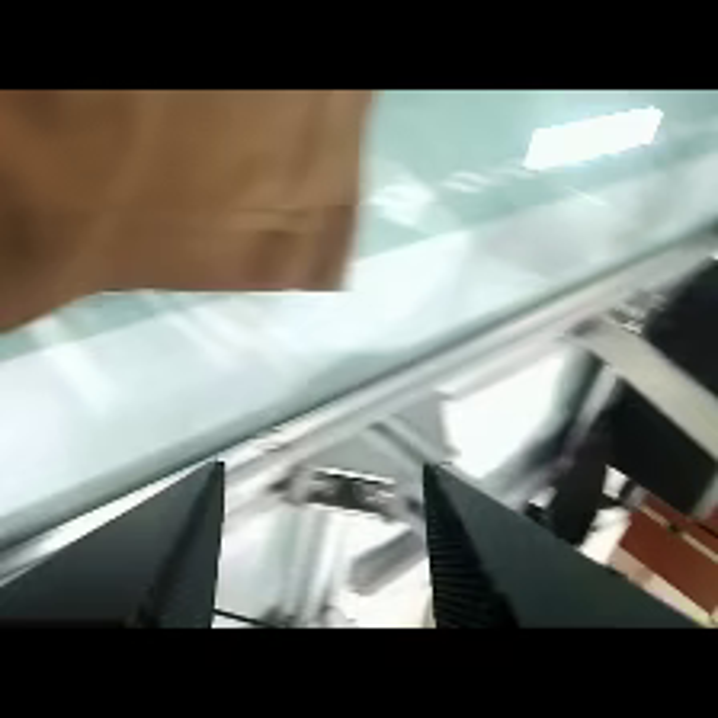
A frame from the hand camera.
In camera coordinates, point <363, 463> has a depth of 12.0 inches.
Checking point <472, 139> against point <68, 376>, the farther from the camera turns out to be point <472, 139>.
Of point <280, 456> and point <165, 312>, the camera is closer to point <165, 312>.
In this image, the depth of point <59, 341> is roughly 7.1 inches.
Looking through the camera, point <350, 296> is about 9.9 inches away.
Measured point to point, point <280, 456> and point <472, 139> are 4.9 inches apart.
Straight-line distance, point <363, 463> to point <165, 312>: 5.2 inches.
